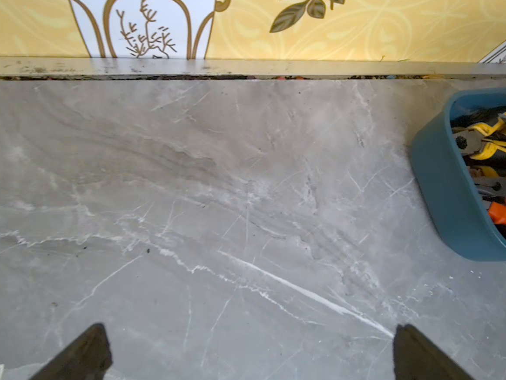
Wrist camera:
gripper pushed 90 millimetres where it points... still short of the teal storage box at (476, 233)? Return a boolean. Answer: true
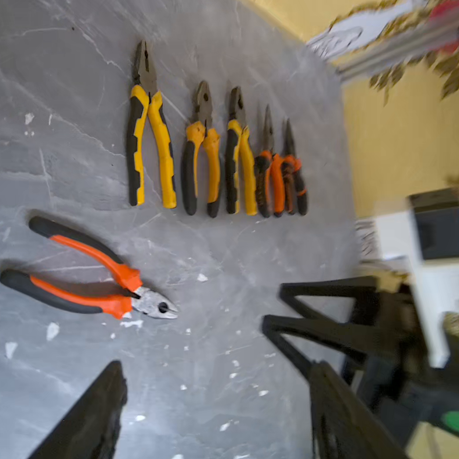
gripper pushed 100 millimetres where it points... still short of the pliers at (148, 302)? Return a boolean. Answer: true
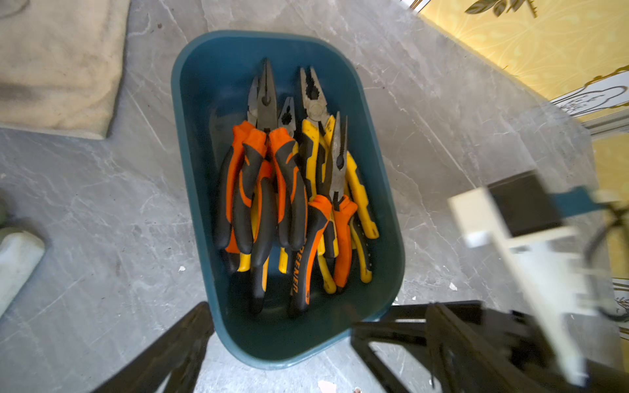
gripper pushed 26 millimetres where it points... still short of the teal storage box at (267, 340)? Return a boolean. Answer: true
